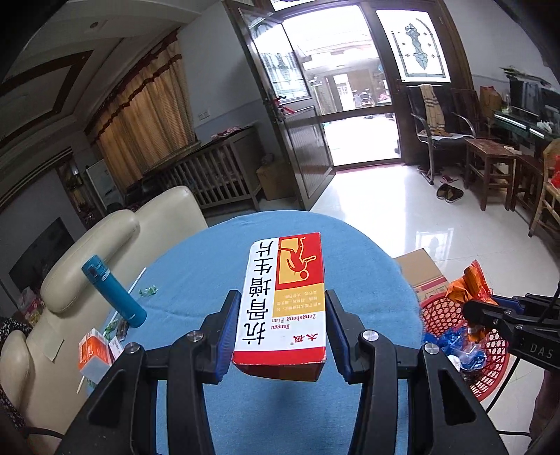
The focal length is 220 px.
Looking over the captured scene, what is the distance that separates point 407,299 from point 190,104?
308.3 centimetres

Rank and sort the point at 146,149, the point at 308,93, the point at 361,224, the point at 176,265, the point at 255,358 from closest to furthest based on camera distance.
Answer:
the point at 255,358
the point at 176,265
the point at 361,224
the point at 308,93
the point at 146,149

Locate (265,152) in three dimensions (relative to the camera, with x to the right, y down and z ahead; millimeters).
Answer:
(-165, -1046, 2420)

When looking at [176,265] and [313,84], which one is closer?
[176,265]

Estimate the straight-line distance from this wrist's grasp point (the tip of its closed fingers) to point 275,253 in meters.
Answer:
0.027

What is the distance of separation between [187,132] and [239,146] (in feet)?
3.811

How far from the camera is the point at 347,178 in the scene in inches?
89.41

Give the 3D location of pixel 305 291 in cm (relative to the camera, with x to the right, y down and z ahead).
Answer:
(1.3, 2.6, 10.8)

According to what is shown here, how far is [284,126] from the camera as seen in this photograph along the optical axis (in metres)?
1.507

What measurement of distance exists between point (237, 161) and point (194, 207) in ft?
3.699

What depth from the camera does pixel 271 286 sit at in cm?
11.5

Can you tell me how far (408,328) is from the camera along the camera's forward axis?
0.880 feet

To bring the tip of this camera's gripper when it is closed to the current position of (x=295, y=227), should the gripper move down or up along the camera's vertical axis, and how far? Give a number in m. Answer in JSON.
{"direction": "up", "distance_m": 0.072}

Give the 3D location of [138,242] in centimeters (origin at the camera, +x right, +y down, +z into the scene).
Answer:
(-56.4, 0.8, 72.7)

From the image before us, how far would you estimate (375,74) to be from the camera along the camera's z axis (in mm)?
1741

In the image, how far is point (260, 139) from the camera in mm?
2362

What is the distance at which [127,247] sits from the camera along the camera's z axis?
0.678 meters

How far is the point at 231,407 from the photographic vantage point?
0.816 feet

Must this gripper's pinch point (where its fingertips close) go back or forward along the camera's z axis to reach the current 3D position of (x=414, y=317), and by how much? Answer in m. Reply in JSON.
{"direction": "forward", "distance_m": 0.151}

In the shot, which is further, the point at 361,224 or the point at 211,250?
the point at 361,224

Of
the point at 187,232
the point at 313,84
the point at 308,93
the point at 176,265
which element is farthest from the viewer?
the point at 313,84

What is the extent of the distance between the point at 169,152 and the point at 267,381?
11.027ft

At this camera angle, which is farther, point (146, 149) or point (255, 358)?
point (146, 149)

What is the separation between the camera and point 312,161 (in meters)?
1.969

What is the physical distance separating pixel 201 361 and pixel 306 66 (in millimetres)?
2805

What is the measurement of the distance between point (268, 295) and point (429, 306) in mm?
385

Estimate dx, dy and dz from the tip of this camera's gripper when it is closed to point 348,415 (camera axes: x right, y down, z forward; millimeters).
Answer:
(88, 189, 65)
